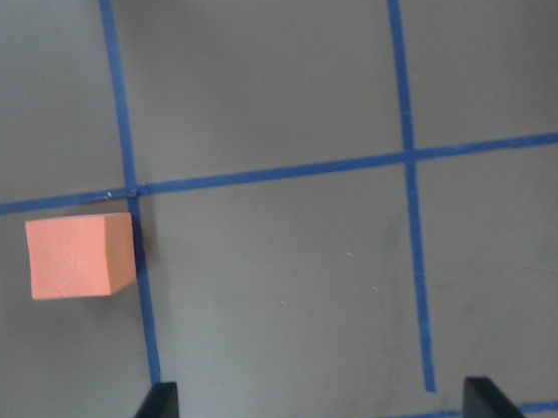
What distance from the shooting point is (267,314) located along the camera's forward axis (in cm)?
41.2

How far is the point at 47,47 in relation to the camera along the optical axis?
0.401m

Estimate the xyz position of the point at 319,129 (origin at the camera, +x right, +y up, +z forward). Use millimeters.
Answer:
(35, 68, 403)

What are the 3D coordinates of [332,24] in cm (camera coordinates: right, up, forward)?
(4.5, 15.5, 39.8)

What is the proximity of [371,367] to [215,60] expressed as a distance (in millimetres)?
300

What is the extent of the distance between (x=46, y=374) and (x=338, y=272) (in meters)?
0.277

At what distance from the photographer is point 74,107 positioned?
1.323 feet

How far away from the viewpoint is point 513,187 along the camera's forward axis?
40.4 cm

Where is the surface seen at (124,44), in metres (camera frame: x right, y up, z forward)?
(-0.131, 0.139, 0.400)

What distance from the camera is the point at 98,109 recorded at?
40.3 cm

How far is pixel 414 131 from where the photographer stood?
40.2cm

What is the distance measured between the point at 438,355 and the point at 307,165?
8.08 inches

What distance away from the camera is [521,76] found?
399mm

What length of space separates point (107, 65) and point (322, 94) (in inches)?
7.26

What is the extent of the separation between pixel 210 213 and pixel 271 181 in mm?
60

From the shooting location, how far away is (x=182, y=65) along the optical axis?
0.401 meters

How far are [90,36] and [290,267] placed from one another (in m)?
0.260

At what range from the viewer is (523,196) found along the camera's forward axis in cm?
40.5
